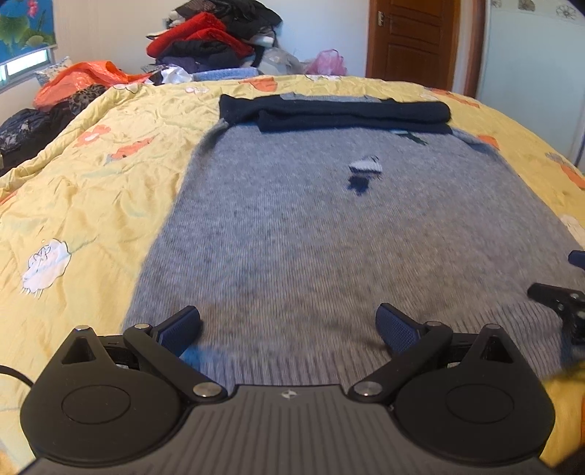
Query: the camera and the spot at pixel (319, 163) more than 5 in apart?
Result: yes
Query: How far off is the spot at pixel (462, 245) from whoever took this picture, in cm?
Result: roughly 17.9 cm
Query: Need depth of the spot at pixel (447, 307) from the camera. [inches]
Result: roughly 5.5 in
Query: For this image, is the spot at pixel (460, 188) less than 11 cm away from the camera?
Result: no
